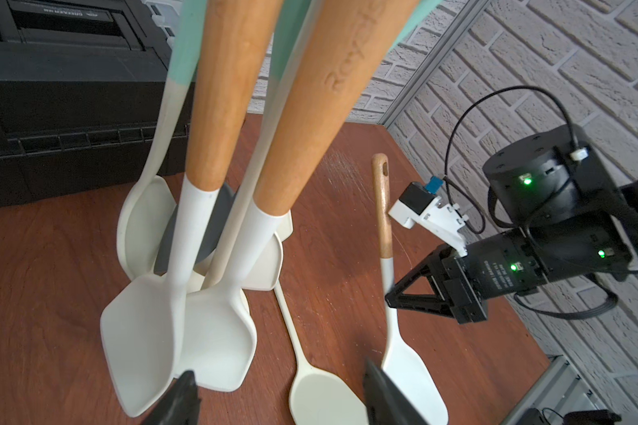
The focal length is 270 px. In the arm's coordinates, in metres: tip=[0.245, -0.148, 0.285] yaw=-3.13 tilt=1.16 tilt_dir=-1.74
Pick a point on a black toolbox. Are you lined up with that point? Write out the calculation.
Black toolbox: pixel (31, 95)
Where the gripper would land if lowered straight down: (187, 424)
Error right in the image ≈ -0.207 m
Error up in the image ≈ 0.228 m
Image right, in the arm's axes = (cos(yaw), sin(yaw)) = (cos(-3.13), sin(-3.13)) = (-1.000, -0.012)
Image up, in the arm's axes = (-sin(yaw), cos(yaw)) = (0.012, -1.000)
Move = error right × image right + error up × image up = -0.207 × (-1.000, -0.012) + 0.228 × (0.012, -1.000) = (0.210, -0.226) m
New position = tip + move = (0.245, -0.148) + (0.210, -0.226) = (0.455, -0.374) m
Length of the move = √(0.210² + (-0.226)²) = 0.309 m
Lined up (within 0.02 m)? 0.309 ≥ 0.02, so no
